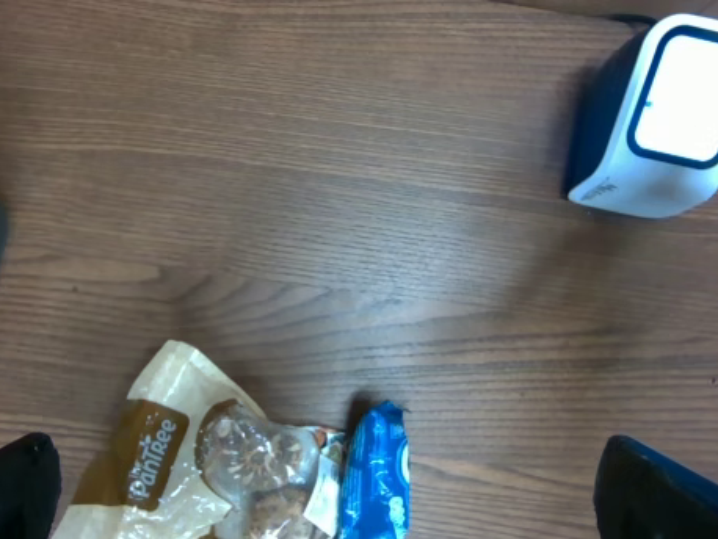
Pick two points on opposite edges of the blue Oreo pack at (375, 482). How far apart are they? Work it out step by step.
Real size: about 4.4 cm
Edge pixels: (344, 482), (408, 484)
Size in pixels = sqrt((408 - 344)^2 + (484 - 482)^2) = 64 px
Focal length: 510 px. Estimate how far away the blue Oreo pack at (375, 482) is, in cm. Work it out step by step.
Depth = focal length * real size / size in pixels = 510 * 4.4 / 64 = 35.1 cm
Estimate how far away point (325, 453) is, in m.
0.372
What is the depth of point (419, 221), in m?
0.406
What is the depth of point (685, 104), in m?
0.340
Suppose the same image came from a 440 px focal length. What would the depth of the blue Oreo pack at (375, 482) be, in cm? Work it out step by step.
Depth = focal length * real size / size in pixels = 440 * 4.4 / 64 = 30.3 cm
